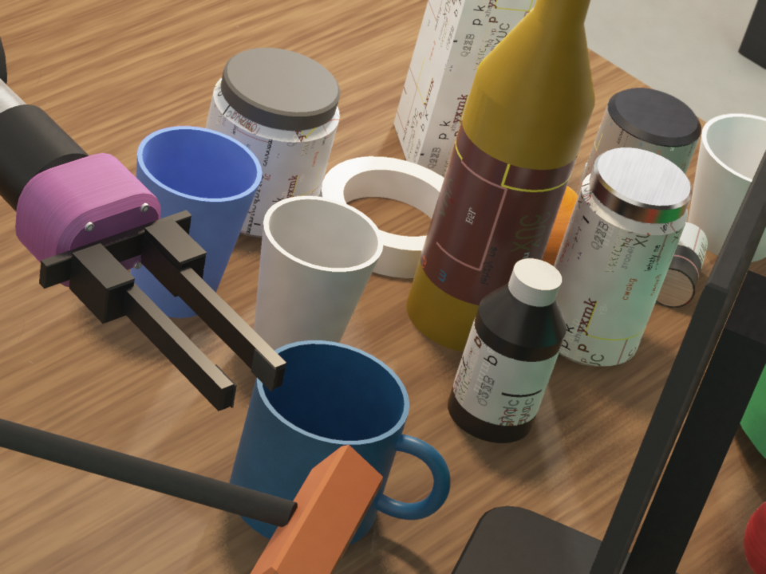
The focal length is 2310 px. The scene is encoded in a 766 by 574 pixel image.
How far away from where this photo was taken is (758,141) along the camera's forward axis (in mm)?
1685

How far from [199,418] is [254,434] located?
97mm

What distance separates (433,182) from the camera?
1.611 m

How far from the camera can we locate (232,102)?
1503 millimetres

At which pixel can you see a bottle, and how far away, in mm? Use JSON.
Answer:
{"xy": [510, 355], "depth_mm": 1401}

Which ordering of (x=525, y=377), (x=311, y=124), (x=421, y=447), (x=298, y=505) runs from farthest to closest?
1. (x=311, y=124)
2. (x=525, y=377)
3. (x=421, y=447)
4. (x=298, y=505)

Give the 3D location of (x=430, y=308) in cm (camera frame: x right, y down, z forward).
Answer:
(3.1, 1.4, 150.0)

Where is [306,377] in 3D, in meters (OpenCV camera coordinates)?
(-0.045, 0.053, 1.360)

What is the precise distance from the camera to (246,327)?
1.155 meters

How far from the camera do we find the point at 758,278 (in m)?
1.148

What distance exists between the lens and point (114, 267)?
1.167 m

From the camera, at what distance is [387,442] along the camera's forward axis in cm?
129.7

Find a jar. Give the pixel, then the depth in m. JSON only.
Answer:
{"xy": [618, 253], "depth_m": 1.464}

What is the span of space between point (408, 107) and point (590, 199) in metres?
0.242

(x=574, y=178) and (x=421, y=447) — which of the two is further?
(x=574, y=178)

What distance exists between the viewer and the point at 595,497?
142.4 cm

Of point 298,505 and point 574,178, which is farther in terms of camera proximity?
point 574,178

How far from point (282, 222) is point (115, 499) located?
21.9 cm

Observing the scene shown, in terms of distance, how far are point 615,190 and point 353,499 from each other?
0.502 m
